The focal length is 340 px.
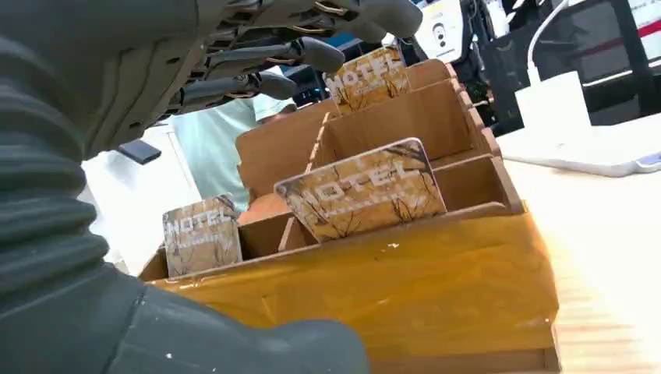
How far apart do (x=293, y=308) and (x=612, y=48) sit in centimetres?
150.9

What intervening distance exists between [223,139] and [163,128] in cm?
19.2

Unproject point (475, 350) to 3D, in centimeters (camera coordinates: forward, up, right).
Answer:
(13.4, -6.3, 5.5)

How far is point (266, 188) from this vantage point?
32.0 centimetres

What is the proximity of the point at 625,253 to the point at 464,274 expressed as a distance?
0.126 meters

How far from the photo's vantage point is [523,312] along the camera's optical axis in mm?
124

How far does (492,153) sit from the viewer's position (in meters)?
0.146

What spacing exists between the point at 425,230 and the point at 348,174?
3.7 cm

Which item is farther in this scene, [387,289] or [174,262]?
[174,262]

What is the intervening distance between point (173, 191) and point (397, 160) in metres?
0.666

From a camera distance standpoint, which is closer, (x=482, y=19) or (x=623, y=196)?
(x=623, y=196)

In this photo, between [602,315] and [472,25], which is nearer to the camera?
[602,315]

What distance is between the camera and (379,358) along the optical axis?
14.7 centimetres

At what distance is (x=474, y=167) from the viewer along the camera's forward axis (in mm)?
145

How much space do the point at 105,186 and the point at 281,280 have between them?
564 mm

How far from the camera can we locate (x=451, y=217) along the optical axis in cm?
12.3

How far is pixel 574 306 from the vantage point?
15.9 cm

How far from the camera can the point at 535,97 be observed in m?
0.341

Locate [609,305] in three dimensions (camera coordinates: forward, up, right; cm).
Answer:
(15.3, -5.2, 12.5)

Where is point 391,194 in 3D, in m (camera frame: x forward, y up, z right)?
(0.123, -0.001, 0.019)

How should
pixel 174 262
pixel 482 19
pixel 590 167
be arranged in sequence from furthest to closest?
pixel 482 19
pixel 590 167
pixel 174 262

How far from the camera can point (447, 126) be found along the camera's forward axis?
235 millimetres

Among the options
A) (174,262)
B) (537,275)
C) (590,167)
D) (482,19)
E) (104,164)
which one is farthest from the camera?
(482,19)
